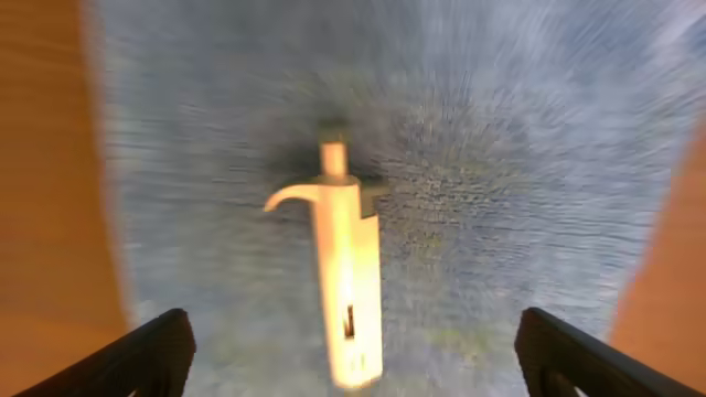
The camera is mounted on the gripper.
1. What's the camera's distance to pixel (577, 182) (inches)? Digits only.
7.3
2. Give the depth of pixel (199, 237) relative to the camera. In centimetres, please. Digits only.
21.8
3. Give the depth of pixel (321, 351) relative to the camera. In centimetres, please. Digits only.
23.4
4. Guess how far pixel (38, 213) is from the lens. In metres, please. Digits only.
0.225
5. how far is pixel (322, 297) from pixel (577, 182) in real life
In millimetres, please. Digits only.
148
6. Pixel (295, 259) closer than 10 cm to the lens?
Nope
